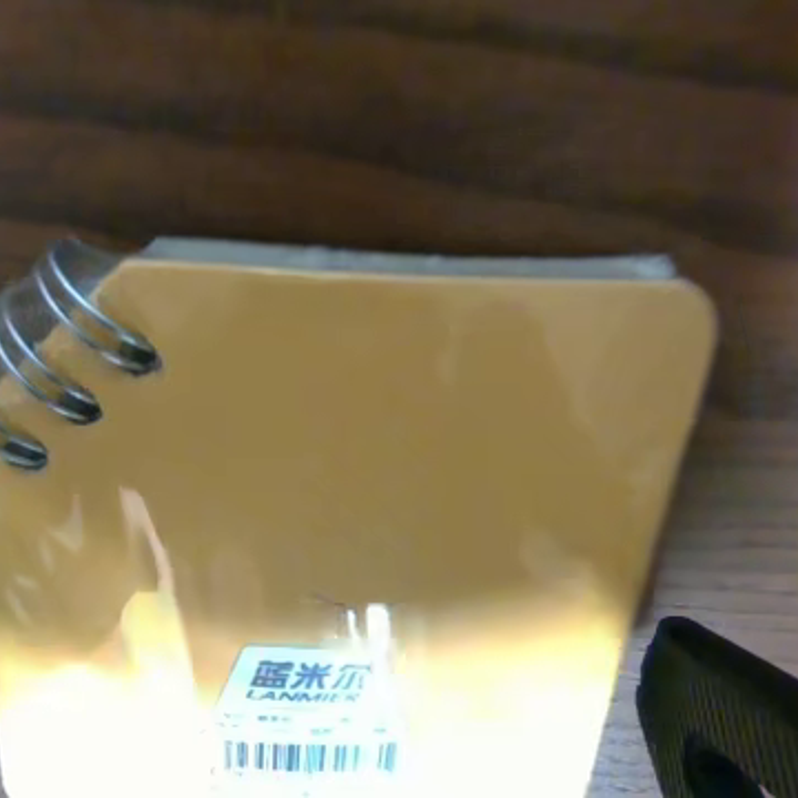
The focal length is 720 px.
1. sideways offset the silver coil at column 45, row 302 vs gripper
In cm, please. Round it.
Left by 3 cm.
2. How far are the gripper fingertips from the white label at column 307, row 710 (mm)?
About 9 mm.
